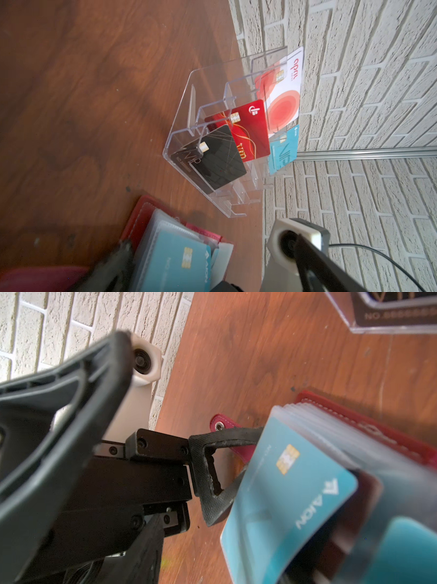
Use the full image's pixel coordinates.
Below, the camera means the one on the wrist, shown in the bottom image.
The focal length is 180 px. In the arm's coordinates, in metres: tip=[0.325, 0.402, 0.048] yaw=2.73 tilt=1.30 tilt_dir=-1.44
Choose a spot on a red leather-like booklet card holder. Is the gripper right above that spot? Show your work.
Red leather-like booklet card holder: pixel (363, 420)
Going straight down, the gripper lands at: (264, 522)
Error right in the image ~ 0.067 m
Error up in the image ~ 0.036 m
Image right, in the arm's axes = (cos(yaw), sin(yaw)) = (cos(2.73), sin(2.73)) = (-0.916, 0.400)
Image up, in the arm's axes = (-sin(yaw), cos(yaw)) = (-0.400, -0.916)
Move = error right * image right + error up * image up = 0.067 * (-0.916, 0.400) + 0.036 * (-0.400, -0.916) = (-0.076, -0.006) m
Target = tip + move = (0.325, 0.402) + (-0.076, -0.006) = (0.249, 0.396) m
Distance to move = sqrt((-0.076)**2 + (-0.006)**2) = 0.076 m
Lined up (within 0.02 m)? 0.076 >= 0.02, so no
